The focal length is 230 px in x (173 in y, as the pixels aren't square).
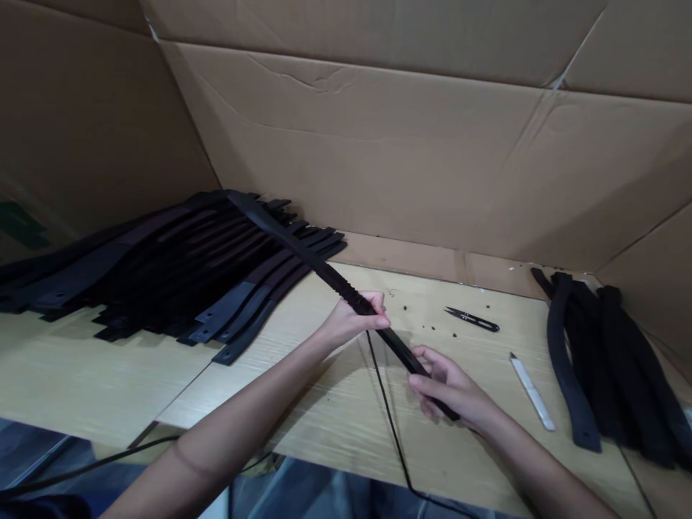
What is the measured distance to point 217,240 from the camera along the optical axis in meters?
0.464

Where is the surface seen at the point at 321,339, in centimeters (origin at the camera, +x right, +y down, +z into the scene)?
(-2.7, 12.4, 27.1)

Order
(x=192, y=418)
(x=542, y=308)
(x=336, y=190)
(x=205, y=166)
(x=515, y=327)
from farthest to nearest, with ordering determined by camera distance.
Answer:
1. (x=205, y=166)
2. (x=336, y=190)
3. (x=542, y=308)
4. (x=515, y=327)
5. (x=192, y=418)

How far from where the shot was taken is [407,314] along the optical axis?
0.408 meters

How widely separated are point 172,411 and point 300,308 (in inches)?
8.24

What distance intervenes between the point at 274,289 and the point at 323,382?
0.223 m

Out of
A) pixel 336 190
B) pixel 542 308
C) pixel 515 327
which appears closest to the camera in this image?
pixel 515 327

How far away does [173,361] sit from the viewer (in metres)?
0.357

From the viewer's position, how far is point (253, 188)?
2.184 feet

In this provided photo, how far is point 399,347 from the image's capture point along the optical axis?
0.263 metres

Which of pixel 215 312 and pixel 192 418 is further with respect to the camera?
pixel 215 312

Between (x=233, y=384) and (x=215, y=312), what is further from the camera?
(x=215, y=312)

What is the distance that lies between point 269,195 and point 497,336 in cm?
69.7

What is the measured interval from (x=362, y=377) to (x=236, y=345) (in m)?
0.192

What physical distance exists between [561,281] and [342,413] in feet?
1.790

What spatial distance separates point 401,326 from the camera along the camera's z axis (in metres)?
0.387

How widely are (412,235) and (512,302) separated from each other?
33.0cm

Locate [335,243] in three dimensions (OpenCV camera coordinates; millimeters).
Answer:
(-24, -54, 594)

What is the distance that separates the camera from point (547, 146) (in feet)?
1.204

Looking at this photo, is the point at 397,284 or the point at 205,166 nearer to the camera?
the point at 397,284

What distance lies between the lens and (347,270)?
1.720ft

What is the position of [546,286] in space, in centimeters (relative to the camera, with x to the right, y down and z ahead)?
(48.1, 8.6, 46.3)

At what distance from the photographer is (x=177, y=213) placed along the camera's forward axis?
1.538 ft
